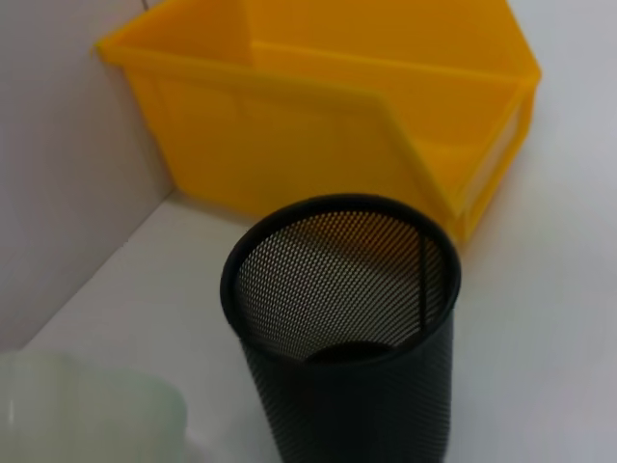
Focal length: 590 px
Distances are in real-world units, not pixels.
The distance from point (x=232, y=186) to point (x=86, y=233) is 93 mm.
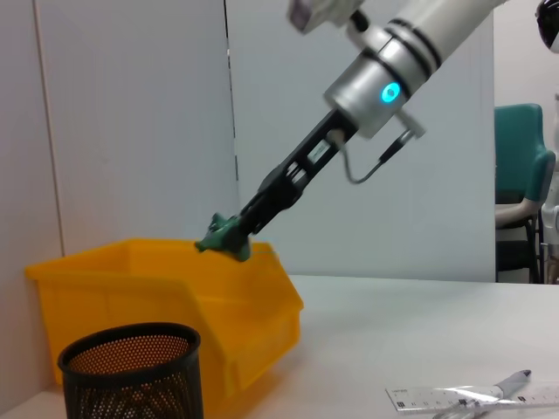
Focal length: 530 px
The distance from point (x=202, y=286) to point (x=97, y=310) is 124 mm.
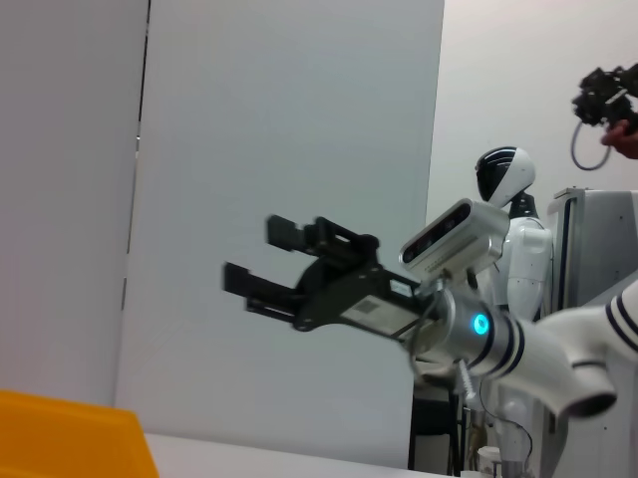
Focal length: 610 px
The distance from point (x=575, y=45) to point (x=409, y=147) is 2053 mm.
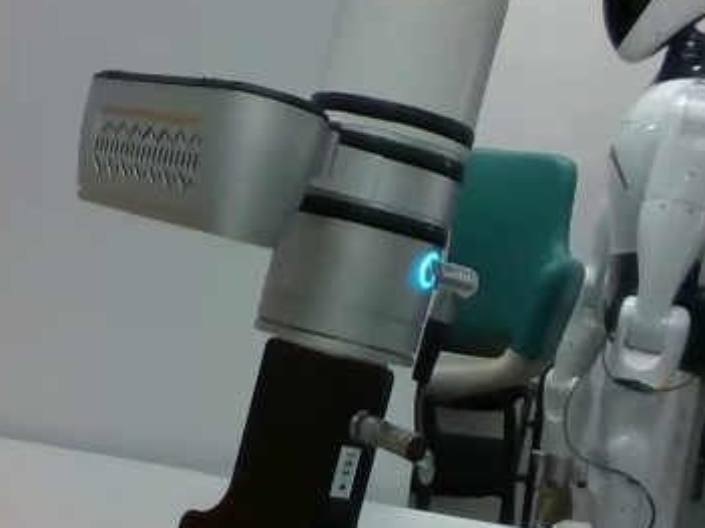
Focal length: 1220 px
The distance from point (x=11, y=93) to point (x=189, y=121) is 515 mm.
